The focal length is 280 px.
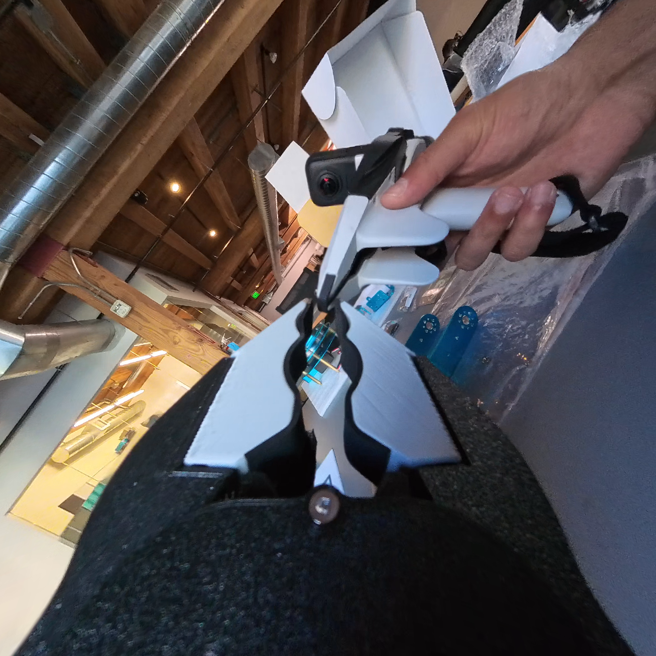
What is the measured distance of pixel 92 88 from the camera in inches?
78.89

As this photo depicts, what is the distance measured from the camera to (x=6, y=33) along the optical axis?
1.82 metres

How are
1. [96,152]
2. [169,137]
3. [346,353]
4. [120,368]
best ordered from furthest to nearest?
[120,368] → [169,137] → [96,152] → [346,353]

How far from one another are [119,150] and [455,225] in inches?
129.48

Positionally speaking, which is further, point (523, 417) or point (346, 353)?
point (523, 417)

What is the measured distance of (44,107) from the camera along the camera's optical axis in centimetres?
223.4

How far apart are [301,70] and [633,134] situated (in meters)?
6.33

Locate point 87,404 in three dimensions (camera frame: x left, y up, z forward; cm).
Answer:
(336.9, -107.6, 386.3)

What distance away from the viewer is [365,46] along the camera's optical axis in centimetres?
58.6

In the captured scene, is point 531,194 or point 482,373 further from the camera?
point 482,373

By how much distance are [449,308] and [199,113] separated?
4.96 m

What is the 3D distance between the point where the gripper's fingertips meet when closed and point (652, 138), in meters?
0.26

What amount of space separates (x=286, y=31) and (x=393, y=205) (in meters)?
5.94

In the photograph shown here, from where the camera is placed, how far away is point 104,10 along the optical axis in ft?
6.89

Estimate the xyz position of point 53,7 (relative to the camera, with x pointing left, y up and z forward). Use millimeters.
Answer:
(1685, 1970, 1691)

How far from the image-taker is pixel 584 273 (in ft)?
0.59

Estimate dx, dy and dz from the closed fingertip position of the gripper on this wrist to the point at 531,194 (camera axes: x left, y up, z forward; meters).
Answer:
(-0.114, 0.061, 0.002)

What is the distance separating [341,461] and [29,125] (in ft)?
10.43

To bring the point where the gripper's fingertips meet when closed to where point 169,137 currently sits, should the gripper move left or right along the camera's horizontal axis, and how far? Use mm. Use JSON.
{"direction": "left", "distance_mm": 1526}

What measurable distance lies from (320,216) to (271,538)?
4.889 ft

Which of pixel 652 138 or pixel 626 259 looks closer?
pixel 626 259

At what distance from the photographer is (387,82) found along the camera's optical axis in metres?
0.64

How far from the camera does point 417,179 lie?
0.16m

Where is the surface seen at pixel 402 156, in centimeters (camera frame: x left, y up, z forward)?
(-4.9, 11.1, 17.9)

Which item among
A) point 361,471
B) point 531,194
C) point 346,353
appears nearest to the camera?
point 361,471

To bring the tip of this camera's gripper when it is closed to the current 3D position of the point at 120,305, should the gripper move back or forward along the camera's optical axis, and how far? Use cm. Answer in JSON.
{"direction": "forward", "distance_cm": 223.5}

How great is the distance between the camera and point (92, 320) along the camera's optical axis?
129.51 inches
